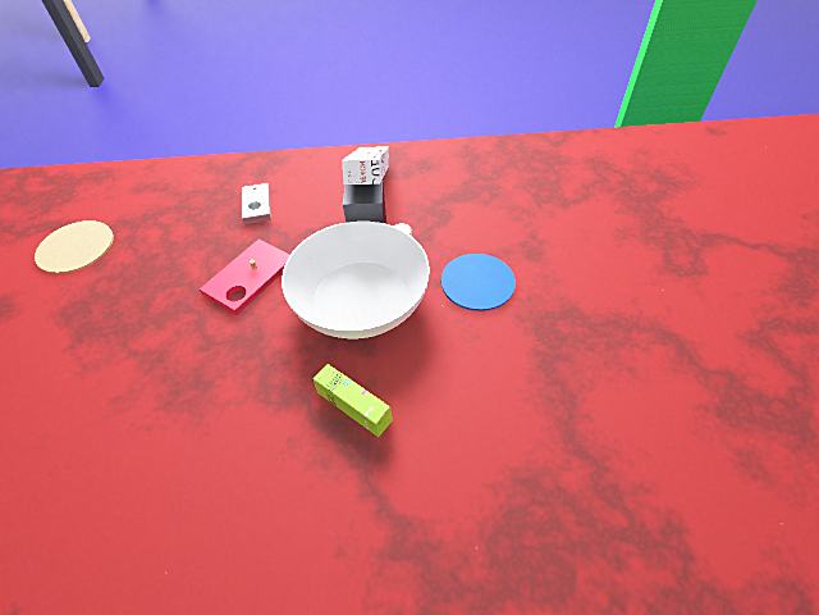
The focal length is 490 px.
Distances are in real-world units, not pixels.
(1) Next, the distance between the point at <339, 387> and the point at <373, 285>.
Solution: Roughly 16.7 centimetres.
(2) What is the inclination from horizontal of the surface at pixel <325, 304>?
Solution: Roughly 0 degrees.
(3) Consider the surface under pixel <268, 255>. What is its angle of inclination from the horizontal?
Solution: Roughly 0 degrees.
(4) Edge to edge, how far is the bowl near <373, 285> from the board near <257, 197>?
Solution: Roughly 13.1 centimetres.
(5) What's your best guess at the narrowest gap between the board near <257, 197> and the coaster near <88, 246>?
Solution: Roughly 18.9 centimetres.
